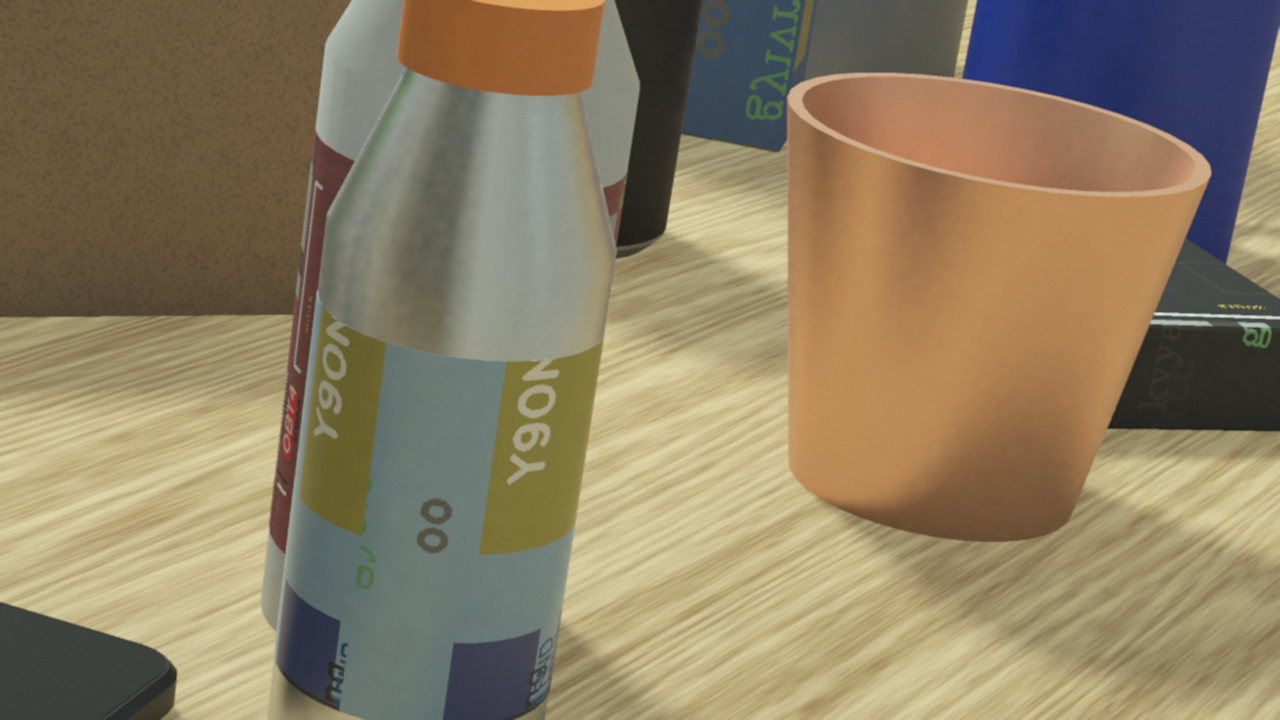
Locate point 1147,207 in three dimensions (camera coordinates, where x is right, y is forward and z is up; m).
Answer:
(0.100, 0.580, 0.030)

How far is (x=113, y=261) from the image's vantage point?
656 millimetres

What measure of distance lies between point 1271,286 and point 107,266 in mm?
343

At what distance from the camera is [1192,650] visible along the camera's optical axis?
22.51 inches

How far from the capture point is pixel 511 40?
43.0 cm

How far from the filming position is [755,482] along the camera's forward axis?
0.622 metres

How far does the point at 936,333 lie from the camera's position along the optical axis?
0.587 metres

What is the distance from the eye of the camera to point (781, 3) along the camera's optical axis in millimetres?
873

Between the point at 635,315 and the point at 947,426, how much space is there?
0.458 feet

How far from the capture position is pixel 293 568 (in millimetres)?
463

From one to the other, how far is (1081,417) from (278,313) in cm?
19.0

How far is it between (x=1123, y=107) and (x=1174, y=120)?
15 mm

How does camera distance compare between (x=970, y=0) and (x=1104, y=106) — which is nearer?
(x=1104, y=106)

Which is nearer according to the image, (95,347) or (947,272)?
(947,272)

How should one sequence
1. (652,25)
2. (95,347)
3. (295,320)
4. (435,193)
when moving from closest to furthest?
(435,193) < (295,320) < (95,347) < (652,25)

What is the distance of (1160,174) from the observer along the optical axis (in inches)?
24.72

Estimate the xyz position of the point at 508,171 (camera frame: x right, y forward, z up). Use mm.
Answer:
(-19, 434, 28)
